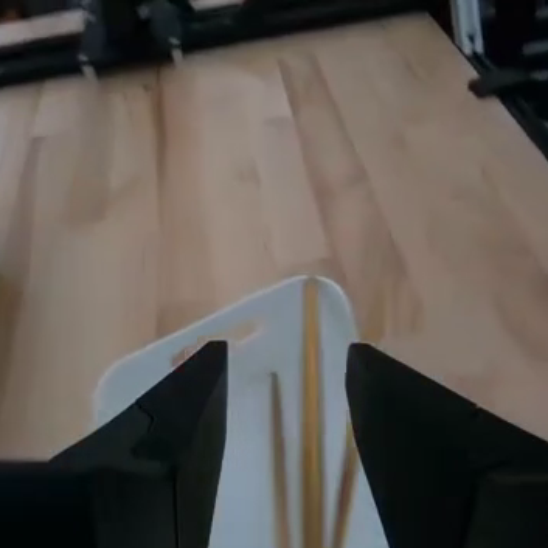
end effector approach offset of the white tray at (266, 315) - 16.3cm
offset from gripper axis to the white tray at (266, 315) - 0.2cm left and 5.8cm down
